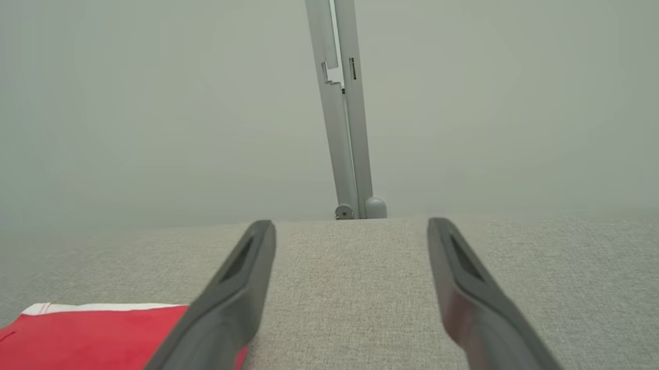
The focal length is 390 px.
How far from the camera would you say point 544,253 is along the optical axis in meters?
0.326

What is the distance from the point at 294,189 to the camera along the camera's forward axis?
75.1 cm

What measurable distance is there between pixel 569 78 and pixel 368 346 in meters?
0.551

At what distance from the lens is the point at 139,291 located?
0.349 meters

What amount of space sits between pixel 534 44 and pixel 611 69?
12.2cm

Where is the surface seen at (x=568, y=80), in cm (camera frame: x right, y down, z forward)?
(36.9, -16.1, 58.9)

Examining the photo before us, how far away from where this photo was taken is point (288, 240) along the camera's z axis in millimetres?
407

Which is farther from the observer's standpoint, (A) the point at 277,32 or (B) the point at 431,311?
(A) the point at 277,32

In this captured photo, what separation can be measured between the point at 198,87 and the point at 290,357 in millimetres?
571

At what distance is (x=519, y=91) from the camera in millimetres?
611

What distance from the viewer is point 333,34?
0.629m

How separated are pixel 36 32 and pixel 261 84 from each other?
1.428ft

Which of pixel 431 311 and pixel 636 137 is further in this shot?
pixel 636 137

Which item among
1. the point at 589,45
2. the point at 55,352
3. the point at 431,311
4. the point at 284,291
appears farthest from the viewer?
the point at 589,45

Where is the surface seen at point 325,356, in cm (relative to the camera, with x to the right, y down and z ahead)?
(-0.2, 11.4, 25.2)

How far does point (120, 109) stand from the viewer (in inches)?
29.44

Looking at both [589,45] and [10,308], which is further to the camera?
[589,45]

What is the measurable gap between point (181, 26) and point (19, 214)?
25.85 inches

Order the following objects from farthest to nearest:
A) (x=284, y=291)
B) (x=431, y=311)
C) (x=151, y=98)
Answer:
(x=151, y=98) > (x=284, y=291) > (x=431, y=311)

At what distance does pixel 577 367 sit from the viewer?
21.9 cm

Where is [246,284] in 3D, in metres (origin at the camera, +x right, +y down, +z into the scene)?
(-0.018, 0.022, 0.084)

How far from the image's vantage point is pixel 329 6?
61.3 centimetres

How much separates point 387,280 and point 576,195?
0.518 meters
